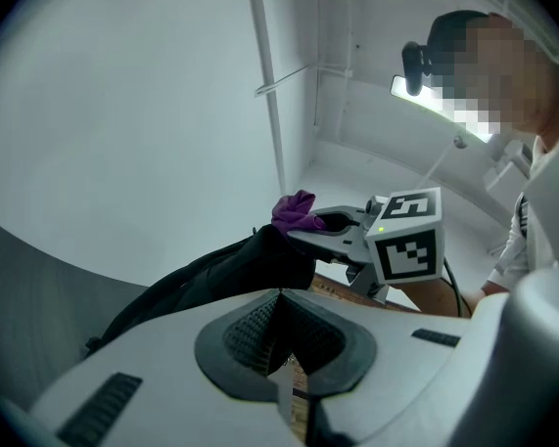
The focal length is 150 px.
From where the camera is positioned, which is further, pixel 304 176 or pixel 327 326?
pixel 304 176

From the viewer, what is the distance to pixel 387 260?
4.46 inches

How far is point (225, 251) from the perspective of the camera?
256mm

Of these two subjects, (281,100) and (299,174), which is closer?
(281,100)

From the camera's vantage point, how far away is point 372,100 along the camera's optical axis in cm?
130.8

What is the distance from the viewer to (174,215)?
63.0 centimetres

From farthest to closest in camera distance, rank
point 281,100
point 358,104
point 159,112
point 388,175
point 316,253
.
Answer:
point 388,175 > point 358,104 > point 281,100 > point 159,112 > point 316,253

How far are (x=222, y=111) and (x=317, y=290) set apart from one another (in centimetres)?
187.1

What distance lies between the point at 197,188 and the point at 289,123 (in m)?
1.045

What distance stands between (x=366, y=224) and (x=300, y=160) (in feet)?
6.231

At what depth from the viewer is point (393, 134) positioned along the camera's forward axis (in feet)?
4.938

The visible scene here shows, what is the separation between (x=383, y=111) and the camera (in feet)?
4.443

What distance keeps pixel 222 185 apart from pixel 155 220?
445 millimetres

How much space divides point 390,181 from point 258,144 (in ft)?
6.980

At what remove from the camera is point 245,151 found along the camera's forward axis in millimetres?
926

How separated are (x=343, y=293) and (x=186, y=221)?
5.741 ft

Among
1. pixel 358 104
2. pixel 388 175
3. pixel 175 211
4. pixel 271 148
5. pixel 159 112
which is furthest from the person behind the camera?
pixel 388 175

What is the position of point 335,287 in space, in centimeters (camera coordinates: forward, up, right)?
(164.6, -76.8, 66.8)

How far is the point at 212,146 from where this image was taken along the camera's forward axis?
2.213ft

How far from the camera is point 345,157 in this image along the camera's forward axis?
2087mm

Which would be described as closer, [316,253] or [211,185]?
[316,253]

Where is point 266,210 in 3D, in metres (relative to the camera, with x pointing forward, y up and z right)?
(1.639, 0.142, -0.142)

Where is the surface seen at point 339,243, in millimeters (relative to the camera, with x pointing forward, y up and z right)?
(168, -23, 71)
